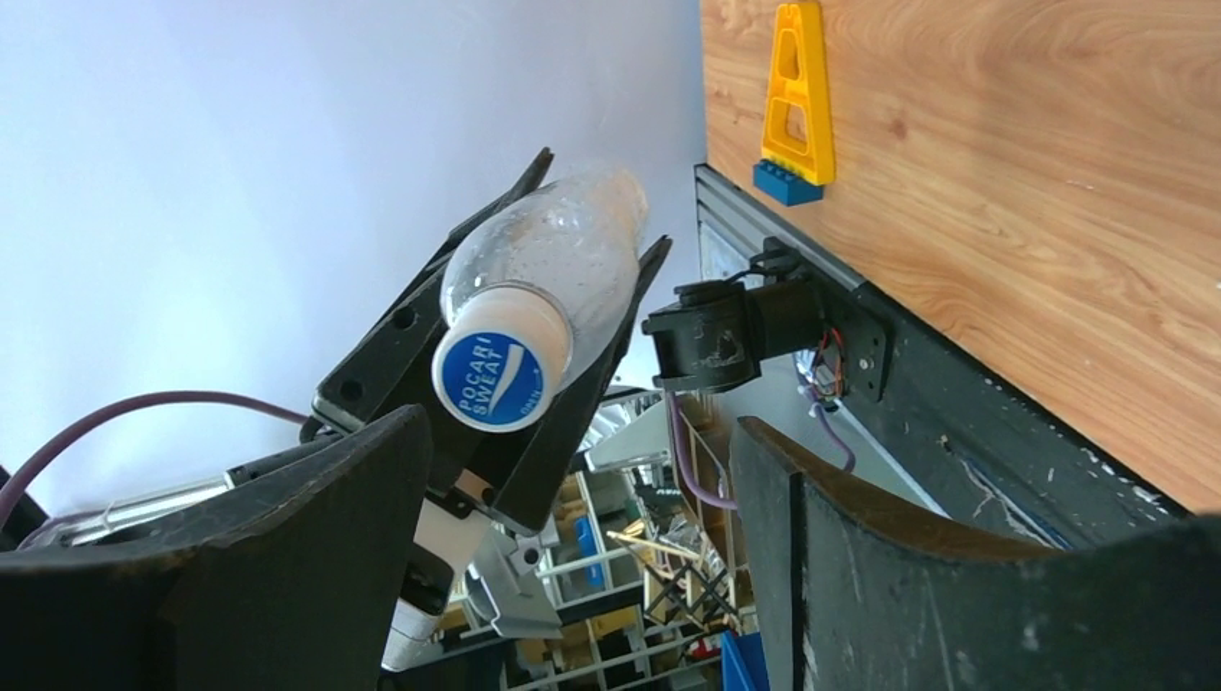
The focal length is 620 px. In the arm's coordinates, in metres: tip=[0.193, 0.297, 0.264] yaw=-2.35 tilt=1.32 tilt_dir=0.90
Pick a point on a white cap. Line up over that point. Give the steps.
White cap: pixel (501, 353)
Spot straight below the gripper: (579, 416)
Offset right in the image ~ -0.013 m
Offset up in the image ~ 0.014 m
Image right, in the arm's axes = (cos(yaw), sin(yaw)) = (cos(-2.35), sin(-2.35)) = (-0.703, -0.711)
Image up, in the arm's axes = (-sin(yaw), cos(yaw)) = (0.711, -0.703)
Move = offset right * image right + offset up * image up = -0.013 * (-0.703, -0.711) + 0.014 * (0.711, -0.703) = (0.019, -0.001) m
Target = tip + move = (0.193, 0.297) + (0.019, -0.001) = (0.212, 0.296) m
Distance to move = sqrt(0.019**2 + (-0.001)**2) = 0.019 m
Lined up before the move (within 0.02 m)? 0.019 < 0.02, so yes
